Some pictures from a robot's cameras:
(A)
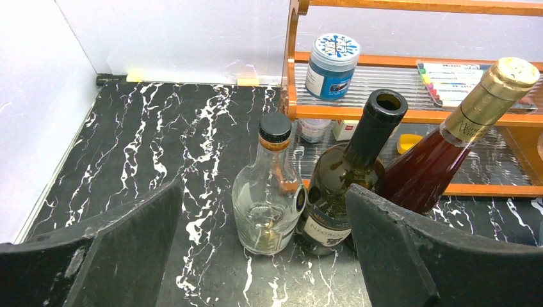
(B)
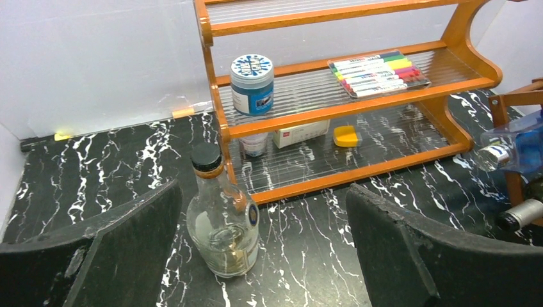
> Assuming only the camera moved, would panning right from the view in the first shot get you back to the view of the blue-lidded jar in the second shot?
Yes
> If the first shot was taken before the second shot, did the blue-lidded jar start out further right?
Yes
